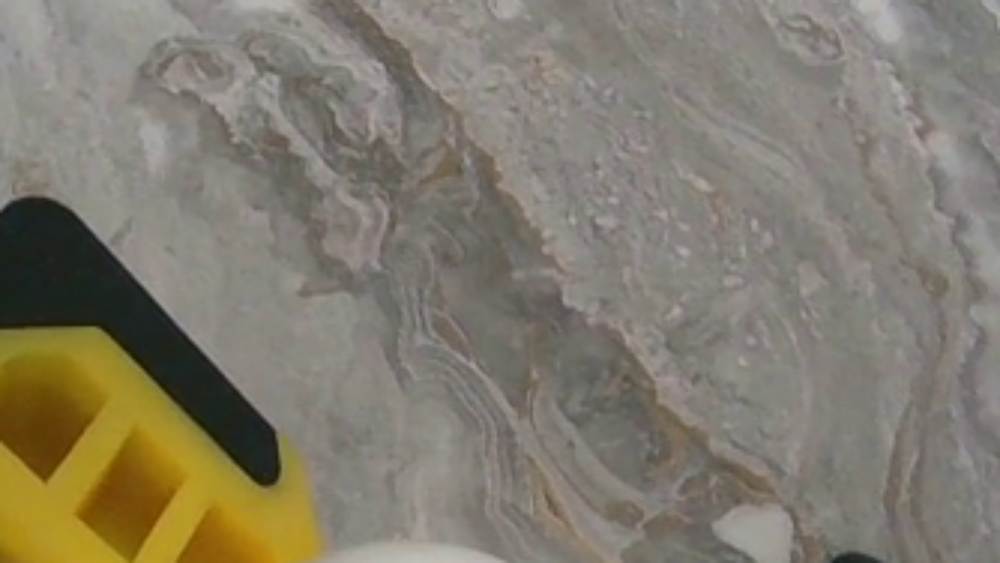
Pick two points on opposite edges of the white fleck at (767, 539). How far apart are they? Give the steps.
Physical size ≈ 1.9 cm
Opposite edges: (733, 506), (791, 562)
Apparent size = √((791 − 733)² + (562 − 506)²) = 81 px
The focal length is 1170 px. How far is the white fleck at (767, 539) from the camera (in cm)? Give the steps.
Distance from the camera = focal length × physical size ÷ apparent size = 1170 × 1.9 ÷ 81 = 27.4 cm
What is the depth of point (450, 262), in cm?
32.3
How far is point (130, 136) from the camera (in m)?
0.343
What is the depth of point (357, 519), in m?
0.291
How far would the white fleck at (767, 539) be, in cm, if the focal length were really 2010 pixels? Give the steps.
Distance from the camera = focal length × physical size ÷ apparent size = 2010 × 1.9 ÷ 81 = 47.1 cm
